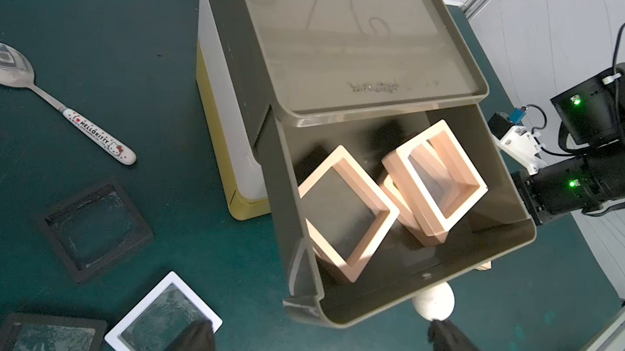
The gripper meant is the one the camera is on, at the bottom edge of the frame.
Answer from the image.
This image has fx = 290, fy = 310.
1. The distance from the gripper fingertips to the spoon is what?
about 15.7 inches
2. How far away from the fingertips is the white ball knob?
about 5.1 inches
